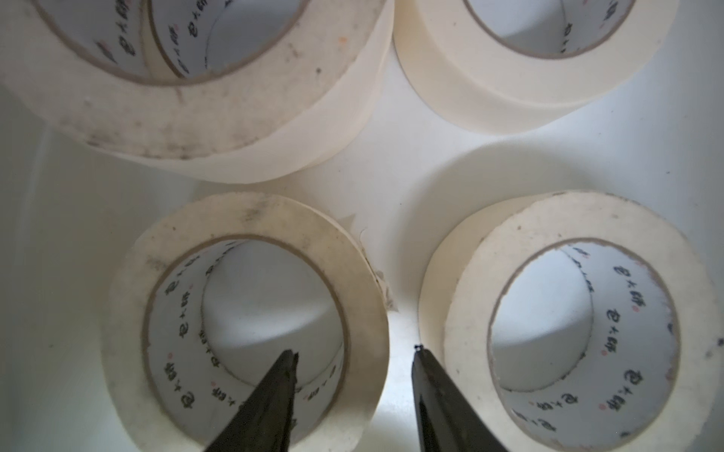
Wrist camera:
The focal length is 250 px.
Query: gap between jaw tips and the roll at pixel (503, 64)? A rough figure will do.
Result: Approximately 12 cm.
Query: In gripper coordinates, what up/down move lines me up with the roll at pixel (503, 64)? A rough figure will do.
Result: 9 cm up.
